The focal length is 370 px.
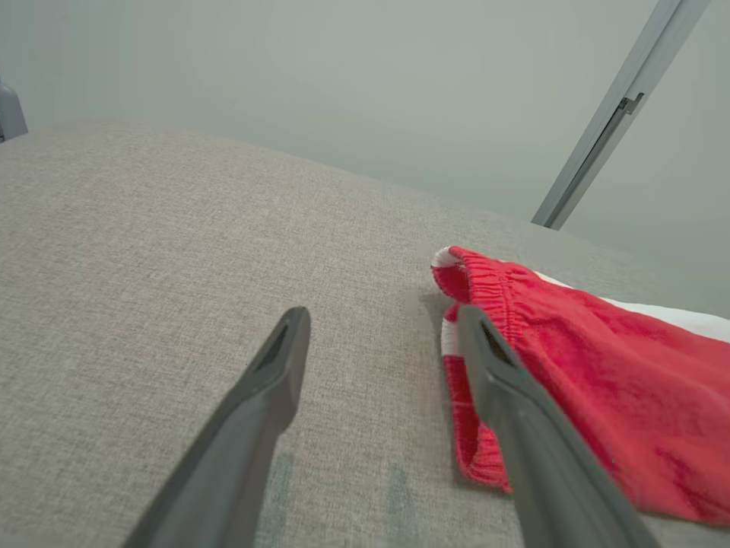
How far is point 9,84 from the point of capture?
665 mm

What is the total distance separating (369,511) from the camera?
0.138m

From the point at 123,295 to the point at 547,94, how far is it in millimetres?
625

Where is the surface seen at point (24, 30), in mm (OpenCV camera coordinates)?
(-536, -385, 604)

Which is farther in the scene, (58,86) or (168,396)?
(58,86)

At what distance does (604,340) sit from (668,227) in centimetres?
66.9

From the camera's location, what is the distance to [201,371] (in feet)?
0.557

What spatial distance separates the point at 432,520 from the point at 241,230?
203 millimetres

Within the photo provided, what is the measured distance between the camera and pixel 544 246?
1.133 ft

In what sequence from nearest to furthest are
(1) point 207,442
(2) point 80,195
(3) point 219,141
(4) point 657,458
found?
(1) point 207,442
(4) point 657,458
(2) point 80,195
(3) point 219,141

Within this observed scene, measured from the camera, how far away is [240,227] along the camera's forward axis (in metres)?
0.260

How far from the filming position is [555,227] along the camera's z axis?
70.9cm

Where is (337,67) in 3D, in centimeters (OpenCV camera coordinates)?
(-4.2, -31.6, 58.5)

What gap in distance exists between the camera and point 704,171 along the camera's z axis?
599 mm

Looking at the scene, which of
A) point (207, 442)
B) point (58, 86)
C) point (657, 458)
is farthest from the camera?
point (58, 86)

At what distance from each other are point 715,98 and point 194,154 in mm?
744

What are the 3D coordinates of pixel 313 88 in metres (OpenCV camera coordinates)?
(-0.081, -0.293, 0.607)

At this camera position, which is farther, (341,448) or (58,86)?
(58,86)

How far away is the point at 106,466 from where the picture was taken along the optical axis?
0.443ft

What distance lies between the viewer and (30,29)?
1.976 ft

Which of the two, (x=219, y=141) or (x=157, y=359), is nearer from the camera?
(x=157, y=359)

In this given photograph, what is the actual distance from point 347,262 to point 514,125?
0.492 m

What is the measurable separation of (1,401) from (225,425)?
0.141m
